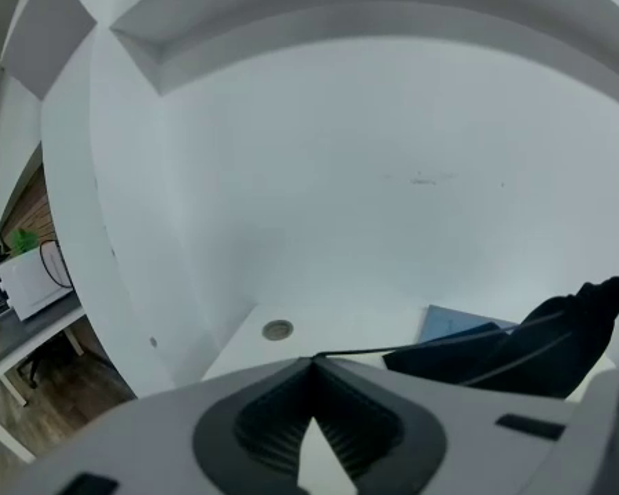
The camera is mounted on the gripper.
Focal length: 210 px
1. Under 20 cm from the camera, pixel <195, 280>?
No.
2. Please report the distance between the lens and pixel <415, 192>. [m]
0.344 m.
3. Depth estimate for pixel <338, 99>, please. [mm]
318 mm.
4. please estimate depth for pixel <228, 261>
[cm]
47.6 cm.
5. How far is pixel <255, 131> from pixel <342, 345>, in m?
0.433 m.
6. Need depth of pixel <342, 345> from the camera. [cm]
35.2 cm.
